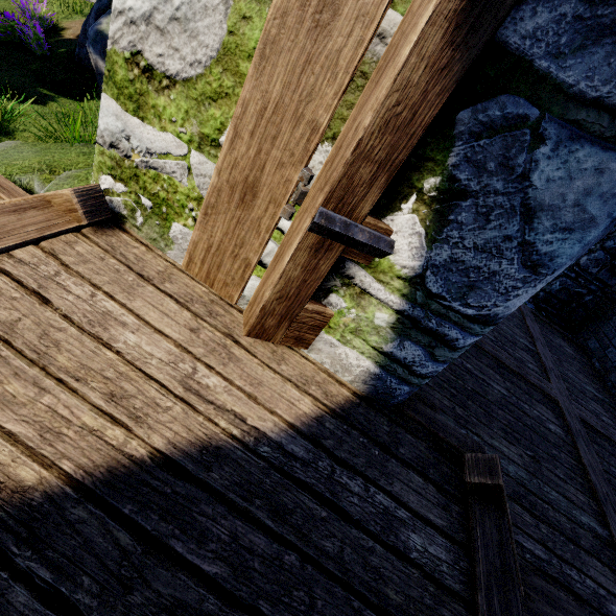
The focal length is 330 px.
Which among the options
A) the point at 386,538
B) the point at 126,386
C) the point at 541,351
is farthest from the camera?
the point at 541,351

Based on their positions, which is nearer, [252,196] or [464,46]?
[464,46]

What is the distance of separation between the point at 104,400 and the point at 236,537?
73 centimetres

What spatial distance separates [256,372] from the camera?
180 centimetres

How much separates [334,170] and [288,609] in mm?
1602

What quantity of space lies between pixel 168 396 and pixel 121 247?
100 cm

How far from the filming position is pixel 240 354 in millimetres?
1831

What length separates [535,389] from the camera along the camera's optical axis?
15.0 ft

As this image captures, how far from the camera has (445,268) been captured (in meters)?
1.55

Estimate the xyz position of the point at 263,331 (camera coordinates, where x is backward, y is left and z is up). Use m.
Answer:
(-1.90, 0.25, -0.13)

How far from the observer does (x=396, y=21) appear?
1188 millimetres

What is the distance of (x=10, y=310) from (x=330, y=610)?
5.63 feet

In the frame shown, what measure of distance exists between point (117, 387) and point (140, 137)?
1295 mm

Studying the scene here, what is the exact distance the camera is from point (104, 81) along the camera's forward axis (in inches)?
67.1

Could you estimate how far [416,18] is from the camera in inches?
41.5

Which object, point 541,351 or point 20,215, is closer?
point 20,215

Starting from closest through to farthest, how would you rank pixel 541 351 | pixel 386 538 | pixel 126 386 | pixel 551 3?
pixel 551 3 → pixel 126 386 → pixel 386 538 → pixel 541 351

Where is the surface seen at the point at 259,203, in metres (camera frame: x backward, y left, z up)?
(-1.70, 0.25, 0.54)

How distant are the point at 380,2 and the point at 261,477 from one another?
6.18 feet

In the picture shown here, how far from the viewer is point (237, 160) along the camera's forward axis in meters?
1.63

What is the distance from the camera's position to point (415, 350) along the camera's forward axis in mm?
1814

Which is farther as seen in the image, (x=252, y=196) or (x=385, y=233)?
(x=252, y=196)

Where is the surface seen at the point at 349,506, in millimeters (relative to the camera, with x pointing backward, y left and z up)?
(-1531, -187, -897)
